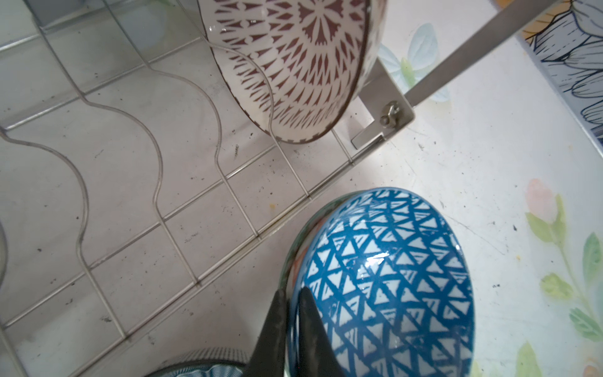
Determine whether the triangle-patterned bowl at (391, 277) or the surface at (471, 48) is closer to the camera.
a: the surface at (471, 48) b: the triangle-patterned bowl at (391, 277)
a: the surface at (471, 48)
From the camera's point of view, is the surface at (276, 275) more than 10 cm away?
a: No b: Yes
b: Yes
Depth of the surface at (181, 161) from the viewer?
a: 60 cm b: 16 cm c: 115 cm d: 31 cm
b: 16 cm
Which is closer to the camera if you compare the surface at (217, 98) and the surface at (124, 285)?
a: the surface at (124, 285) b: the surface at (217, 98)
a: the surface at (124, 285)
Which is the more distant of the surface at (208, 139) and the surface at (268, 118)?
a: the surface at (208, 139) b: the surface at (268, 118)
a: the surface at (208, 139)
